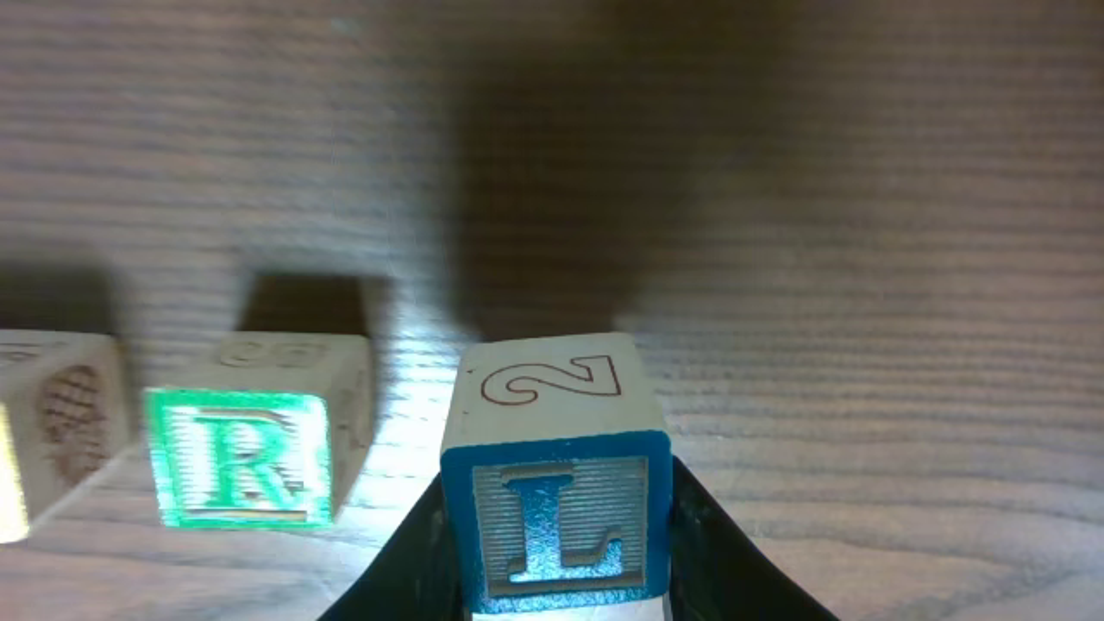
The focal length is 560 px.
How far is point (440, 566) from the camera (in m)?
0.07
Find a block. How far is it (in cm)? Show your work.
Pixel: (558, 466)
Endpoints: (444, 483), (671, 461)
Size in the image = sqrt((671 - 444)^2 + (483 - 461)^2) = 228 px
Actual size: about 3.2 cm
Distance = focal length * actual size / size in the image = 560 * 3.2 / 228 = 7.9 cm
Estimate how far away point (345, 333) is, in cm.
12.3
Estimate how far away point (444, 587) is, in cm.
7.3
